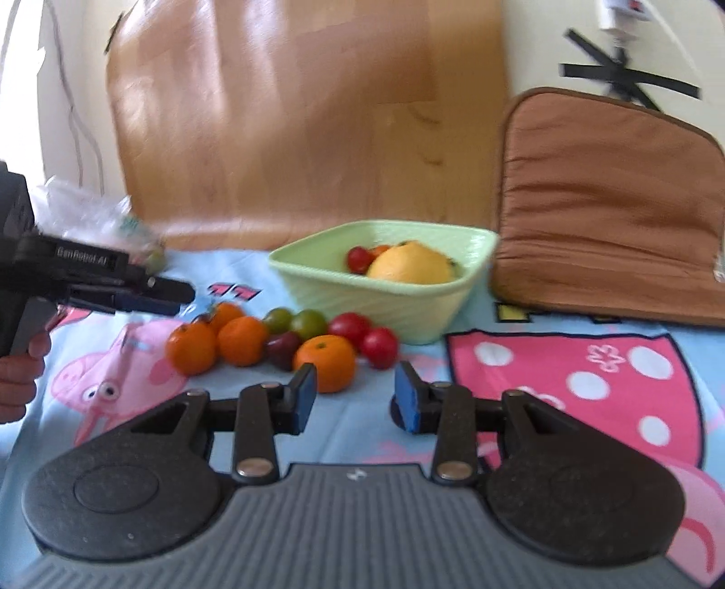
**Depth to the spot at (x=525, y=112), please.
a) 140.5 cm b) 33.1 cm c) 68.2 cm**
b

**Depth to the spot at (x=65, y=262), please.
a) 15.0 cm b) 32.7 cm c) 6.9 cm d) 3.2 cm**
a

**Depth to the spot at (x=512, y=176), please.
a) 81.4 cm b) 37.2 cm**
b

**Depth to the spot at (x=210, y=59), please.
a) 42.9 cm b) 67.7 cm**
a

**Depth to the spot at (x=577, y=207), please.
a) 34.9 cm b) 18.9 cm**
a

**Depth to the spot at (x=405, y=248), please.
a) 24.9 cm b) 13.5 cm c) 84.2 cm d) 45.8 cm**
a

